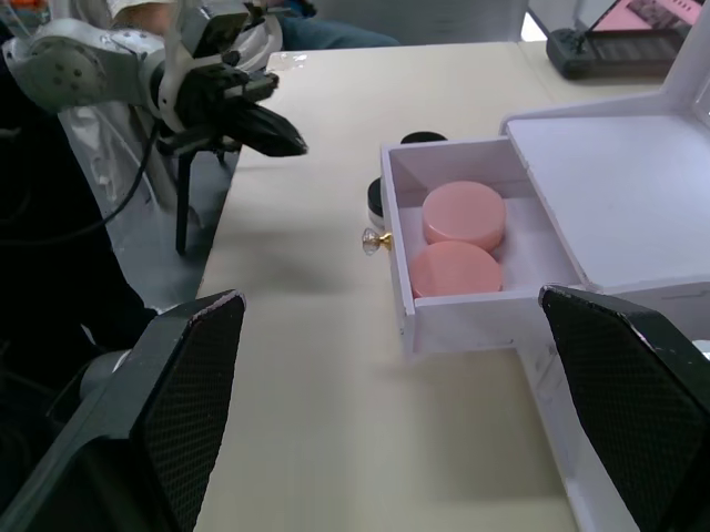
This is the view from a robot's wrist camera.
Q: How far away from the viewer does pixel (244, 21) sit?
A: Pixel (244, 21) sits about 317 millimeters away.
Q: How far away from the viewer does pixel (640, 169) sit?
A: Pixel (640, 169) sits about 263 millimeters away.
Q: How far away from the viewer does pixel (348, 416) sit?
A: Pixel (348, 416) sits about 297 millimeters away.
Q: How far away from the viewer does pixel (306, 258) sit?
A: Pixel (306, 258) sits about 397 millimeters away.
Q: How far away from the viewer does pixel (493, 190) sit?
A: Pixel (493, 190) sits about 326 millimeters away.
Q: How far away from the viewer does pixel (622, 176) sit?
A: Pixel (622, 176) sits about 259 millimeters away.
